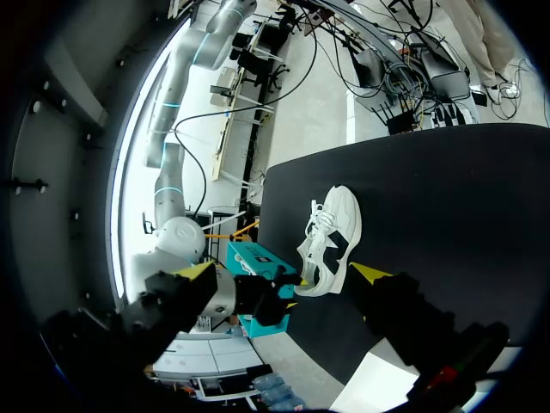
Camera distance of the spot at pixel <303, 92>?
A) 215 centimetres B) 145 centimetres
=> A
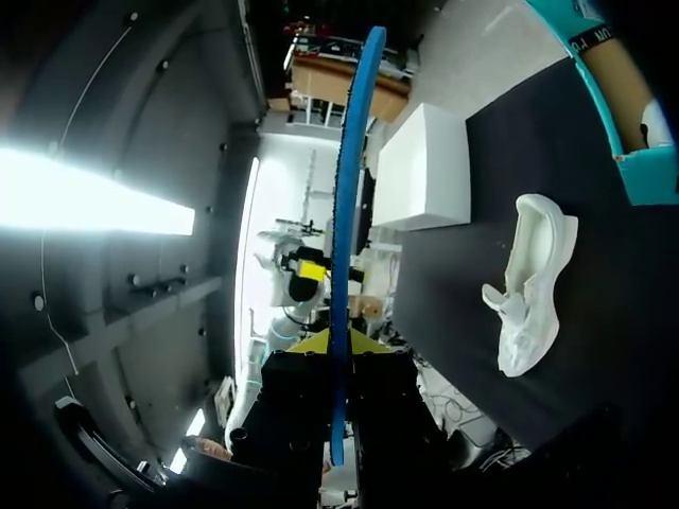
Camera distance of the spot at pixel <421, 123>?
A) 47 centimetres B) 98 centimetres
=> A
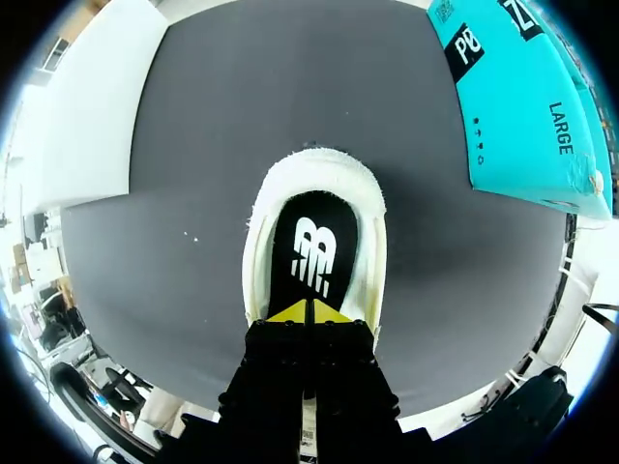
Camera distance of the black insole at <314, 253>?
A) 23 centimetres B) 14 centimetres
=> B
